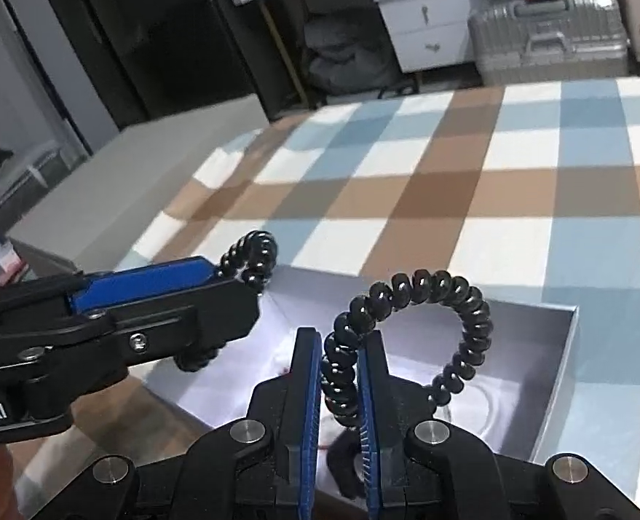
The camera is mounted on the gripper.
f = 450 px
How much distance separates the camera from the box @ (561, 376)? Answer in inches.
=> 5.2
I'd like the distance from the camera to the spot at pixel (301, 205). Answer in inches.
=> 16.7
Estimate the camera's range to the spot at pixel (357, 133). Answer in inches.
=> 19.6
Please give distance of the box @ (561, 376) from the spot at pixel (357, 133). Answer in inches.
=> 16.2
